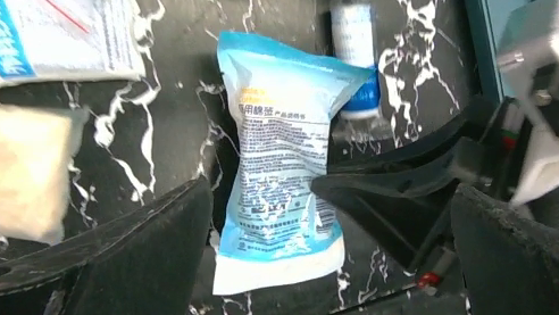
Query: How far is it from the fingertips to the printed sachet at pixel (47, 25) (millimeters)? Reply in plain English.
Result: The straight-line distance between the gripper tips and the printed sachet at pixel (47, 25) is 208 millimeters.
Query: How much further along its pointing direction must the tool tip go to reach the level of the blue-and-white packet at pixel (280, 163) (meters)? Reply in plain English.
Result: Along where the gripper points, the separation between its tips and the blue-and-white packet at pixel (280, 163) is 0.074 meters.
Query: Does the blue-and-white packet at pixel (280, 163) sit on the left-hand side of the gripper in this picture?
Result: yes
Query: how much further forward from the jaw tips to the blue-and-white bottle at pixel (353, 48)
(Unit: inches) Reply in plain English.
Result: The remaining forward travel before the fingers are even with the blue-and-white bottle at pixel (353, 48) is 6.7 inches.
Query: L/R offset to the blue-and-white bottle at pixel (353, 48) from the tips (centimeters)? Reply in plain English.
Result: In the left-right direction, the blue-and-white bottle at pixel (353, 48) is displaced from the claw by 1.5 centimeters right.
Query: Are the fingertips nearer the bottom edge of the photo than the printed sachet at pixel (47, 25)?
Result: Yes.
